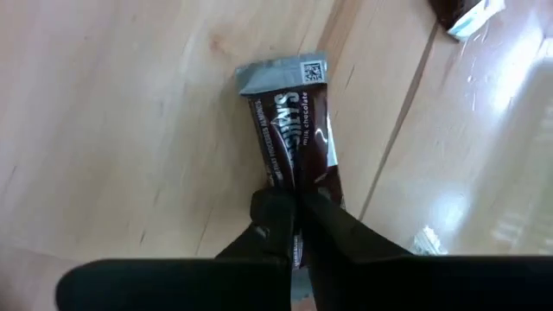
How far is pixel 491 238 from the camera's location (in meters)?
0.130

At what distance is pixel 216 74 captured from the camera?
94 millimetres

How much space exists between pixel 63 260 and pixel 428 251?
14.0 centimetres

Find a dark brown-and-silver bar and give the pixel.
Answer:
[292,149]

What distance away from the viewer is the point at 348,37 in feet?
0.336

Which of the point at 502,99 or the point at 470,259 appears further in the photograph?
the point at 502,99

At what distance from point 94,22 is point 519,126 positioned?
17.1 centimetres

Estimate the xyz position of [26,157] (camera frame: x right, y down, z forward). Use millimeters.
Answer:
(-76, 1, 85)

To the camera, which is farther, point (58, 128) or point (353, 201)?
point (353, 201)

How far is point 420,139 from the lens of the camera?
11.5 centimetres

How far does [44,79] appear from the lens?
0.275 feet

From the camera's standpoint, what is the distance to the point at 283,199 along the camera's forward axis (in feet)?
0.300

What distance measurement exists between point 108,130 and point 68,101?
0.014m

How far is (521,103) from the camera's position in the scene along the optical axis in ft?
0.405

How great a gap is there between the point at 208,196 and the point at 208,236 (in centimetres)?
1.5

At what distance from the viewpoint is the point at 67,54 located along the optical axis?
0.276 feet

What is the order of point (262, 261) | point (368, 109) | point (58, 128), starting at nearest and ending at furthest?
point (262, 261) < point (58, 128) < point (368, 109)

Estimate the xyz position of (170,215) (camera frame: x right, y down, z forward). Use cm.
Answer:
(-3.6, 2.1, 9.7)
